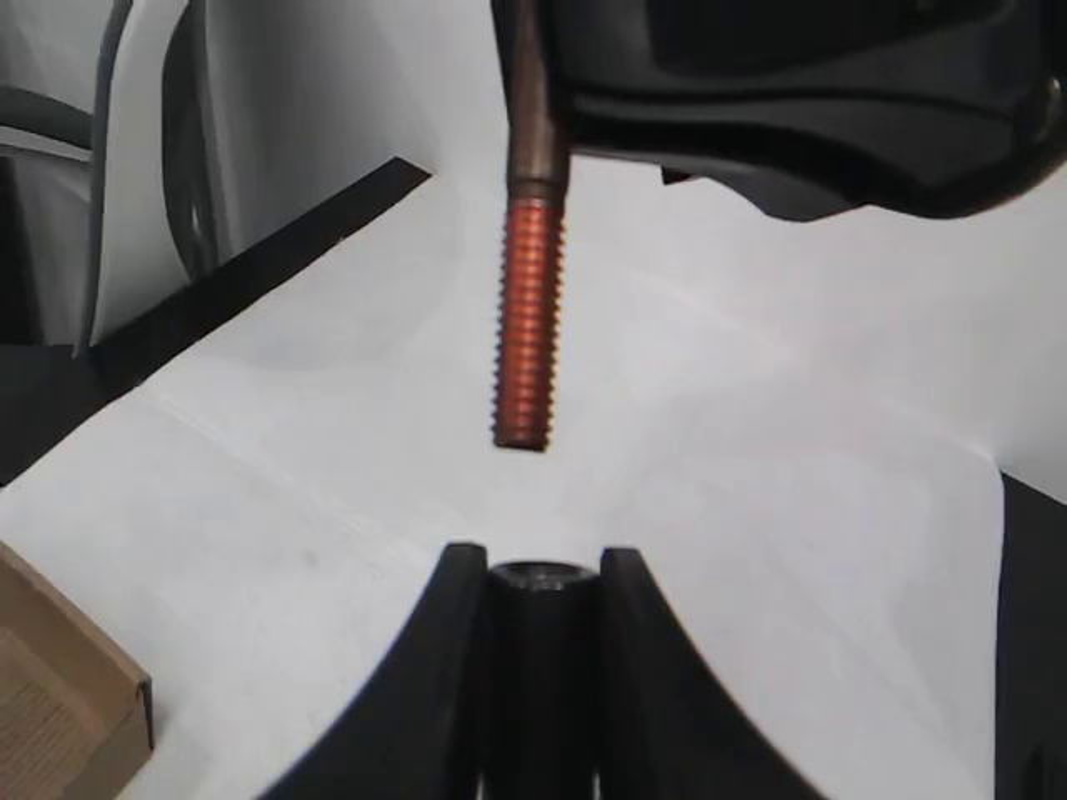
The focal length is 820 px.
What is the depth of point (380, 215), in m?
0.688
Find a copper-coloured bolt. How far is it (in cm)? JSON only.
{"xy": [529, 317], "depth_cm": 8.7}
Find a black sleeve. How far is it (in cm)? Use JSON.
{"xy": [544, 692], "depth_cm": 10.4}
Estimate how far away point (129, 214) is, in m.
0.562
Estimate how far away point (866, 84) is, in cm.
8.9
